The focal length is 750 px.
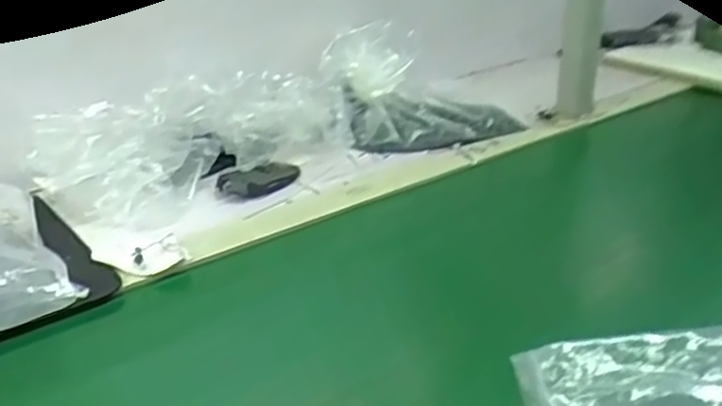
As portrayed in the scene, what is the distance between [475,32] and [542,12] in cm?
17.5

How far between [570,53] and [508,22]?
31.8cm

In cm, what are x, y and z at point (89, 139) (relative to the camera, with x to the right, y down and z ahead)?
(-29.9, -7.0, 82.6)

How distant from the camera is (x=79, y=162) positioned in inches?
32.52

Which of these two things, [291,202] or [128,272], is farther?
[291,202]

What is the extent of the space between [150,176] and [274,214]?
154 mm

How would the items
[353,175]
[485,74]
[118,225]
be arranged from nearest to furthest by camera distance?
[118,225] < [353,175] < [485,74]

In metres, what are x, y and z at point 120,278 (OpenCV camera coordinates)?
(-0.233, 0.073, 0.726)

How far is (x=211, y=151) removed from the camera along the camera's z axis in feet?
2.99

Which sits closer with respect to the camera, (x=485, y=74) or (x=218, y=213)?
(x=218, y=213)

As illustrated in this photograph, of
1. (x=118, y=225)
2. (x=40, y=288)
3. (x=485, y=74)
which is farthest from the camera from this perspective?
(x=485, y=74)

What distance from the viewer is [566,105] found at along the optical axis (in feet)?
3.70

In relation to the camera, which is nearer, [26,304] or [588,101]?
[26,304]

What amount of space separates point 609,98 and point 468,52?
1.454 feet

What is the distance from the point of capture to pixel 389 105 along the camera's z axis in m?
1.06

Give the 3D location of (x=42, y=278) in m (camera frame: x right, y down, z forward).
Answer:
(-0.236, 0.056, 0.557)

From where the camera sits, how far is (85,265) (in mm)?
754

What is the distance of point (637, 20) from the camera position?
175.6cm

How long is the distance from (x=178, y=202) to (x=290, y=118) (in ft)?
0.67

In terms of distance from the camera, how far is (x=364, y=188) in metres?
0.93

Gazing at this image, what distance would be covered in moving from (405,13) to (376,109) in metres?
0.63

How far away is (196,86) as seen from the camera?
0.96 meters

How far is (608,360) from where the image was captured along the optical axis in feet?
1.86
